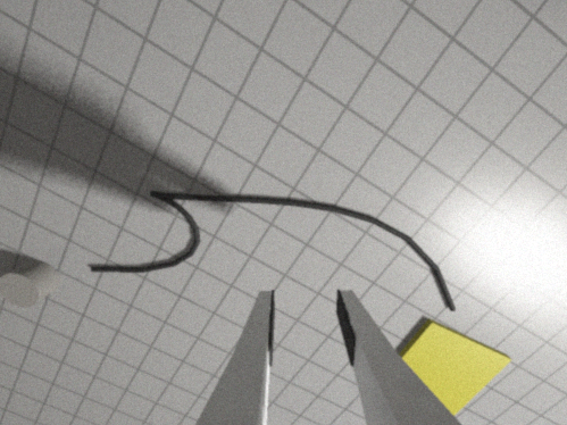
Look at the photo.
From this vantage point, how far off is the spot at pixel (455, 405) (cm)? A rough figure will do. 26
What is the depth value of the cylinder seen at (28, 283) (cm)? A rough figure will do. 21
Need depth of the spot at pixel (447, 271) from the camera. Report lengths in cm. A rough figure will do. 22
